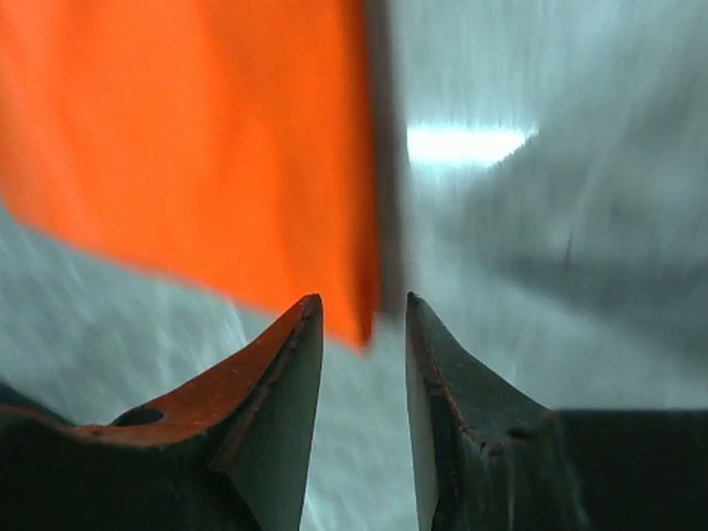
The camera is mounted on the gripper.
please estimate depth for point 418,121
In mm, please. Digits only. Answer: 154
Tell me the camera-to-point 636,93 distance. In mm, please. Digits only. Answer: 118
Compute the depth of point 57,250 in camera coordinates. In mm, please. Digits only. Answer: 328
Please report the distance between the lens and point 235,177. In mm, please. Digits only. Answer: 176
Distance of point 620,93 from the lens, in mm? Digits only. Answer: 120
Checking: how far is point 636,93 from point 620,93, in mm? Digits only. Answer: 3
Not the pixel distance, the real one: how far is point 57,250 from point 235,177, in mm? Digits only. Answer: 198
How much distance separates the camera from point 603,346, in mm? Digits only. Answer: 150
